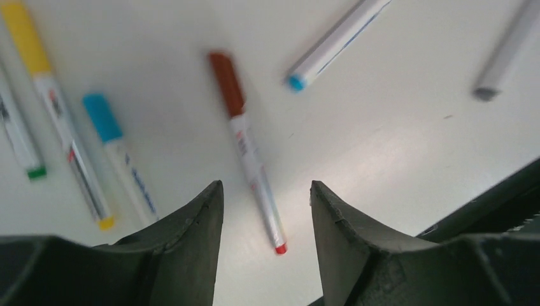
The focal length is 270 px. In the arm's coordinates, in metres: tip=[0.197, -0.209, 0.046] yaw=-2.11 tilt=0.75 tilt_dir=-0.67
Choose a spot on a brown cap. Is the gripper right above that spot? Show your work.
Brown cap: pixel (220, 60)
Going straight down, the gripper lands at: (262, 172)
Error right in the picture ≈ -0.026 m
Error up in the picture ≈ 0.073 m
Picture right, in the arm's axes = (cos(yaw), sin(yaw)) = (cos(-2.11), sin(-2.11)) = (-0.513, -0.858)
Picture up, in the arm's axes = (-sin(yaw), cos(yaw)) = (0.858, -0.513)
Move = error right × picture right + error up × picture up = -0.026 × (-0.513, -0.858) + 0.073 × (0.858, -0.513) = (0.076, -0.015) m
New position = tip + move = (0.197, -0.209) + (0.076, -0.015) = (0.273, -0.224) m
Length of the move = √(0.076² + (-0.015)²) = 0.077 m
Lined up (within 0.02 m)? 0.077 ≥ 0.02, so no
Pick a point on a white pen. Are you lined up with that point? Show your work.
White pen: pixel (94, 101)
Going straight down, the gripper lands at: (262, 172)
Error right in the picture ≈ -0.102 m
Error up in the picture ≈ 0.048 m
Picture right, in the arm's axes = (cos(yaw), sin(yaw)) = (cos(-2.11), sin(-2.11)) = (-0.513, -0.858)
Picture up, in the arm's axes = (-sin(yaw), cos(yaw)) = (0.858, -0.513)
Move = error right × picture right + error up × picture up = -0.102 × (-0.513, -0.858) + 0.048 × (0.858, -0.513) = (0.094, 0.063) m
New position = tip + move = (0.197, -0.209) + (0.094, 0.063) = (0.291, -0.146) m
Length of the move = √(0.094² + 0.063²) = 0.113 m
Lined up (within 0.02 m)? 0.113 ≥ 0.02, so no
